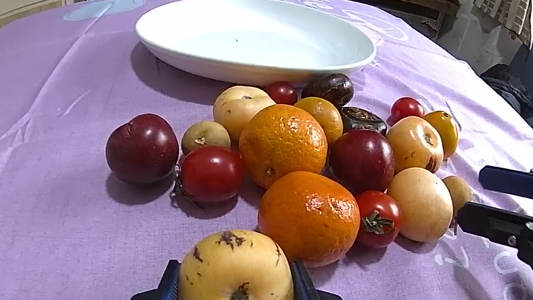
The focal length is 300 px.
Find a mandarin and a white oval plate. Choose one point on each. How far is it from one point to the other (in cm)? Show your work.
Mandarin: pixel (308, 212), depth ≈ 11.9 cm
White oval plate: pixel (231, 39), depth ≈ 31.9 cm
Gap in the image plane ≈ 18.7 cm
Depth gap = 31.9 - 11.9 = 20.0 cm
Straight-line distance = √(gap in the image plane² + depth gap²) = √(18.7² + 20.0²) = 27.4 cm
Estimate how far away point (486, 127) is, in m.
0.267
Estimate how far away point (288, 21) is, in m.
0.362
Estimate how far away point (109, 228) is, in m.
0.153
